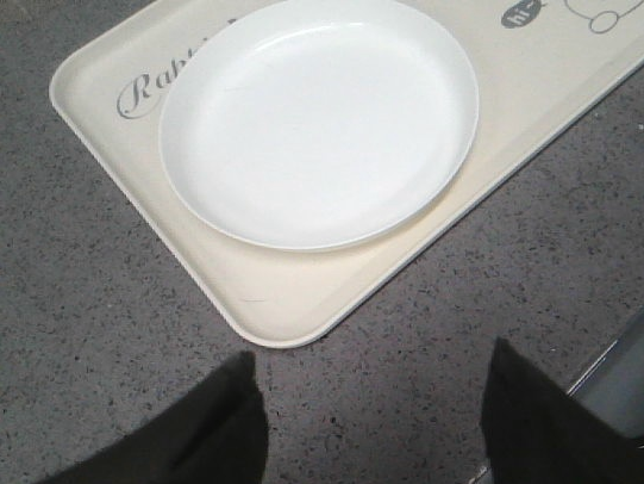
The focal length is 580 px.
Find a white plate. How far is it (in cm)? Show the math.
Position in the image: (319, 122)
Endpoints: (161, 125), (475, 125)
Apparent size = 475 − 161 = 314 px
Real size ≈ 18.0 cm
Depth = focal length × real size / apparent size = 580 × 18.0 / 314 = 33.2 cm
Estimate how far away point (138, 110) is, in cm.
37.4
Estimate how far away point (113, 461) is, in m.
0.075
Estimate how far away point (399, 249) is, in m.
0.309
